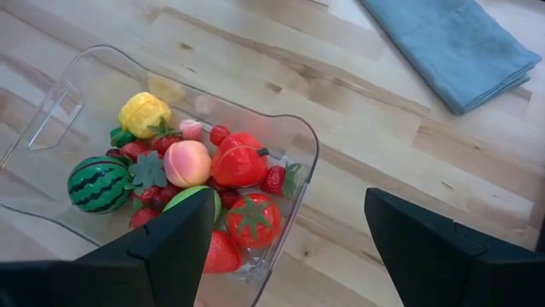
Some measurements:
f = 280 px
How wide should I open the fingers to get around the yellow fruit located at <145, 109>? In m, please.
0.042
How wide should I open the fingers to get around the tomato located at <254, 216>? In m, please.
0.054
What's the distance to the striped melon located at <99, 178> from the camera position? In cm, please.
28.0
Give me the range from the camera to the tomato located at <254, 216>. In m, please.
0.269
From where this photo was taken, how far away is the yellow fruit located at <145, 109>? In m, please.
0.318
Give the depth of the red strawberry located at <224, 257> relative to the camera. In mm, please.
268
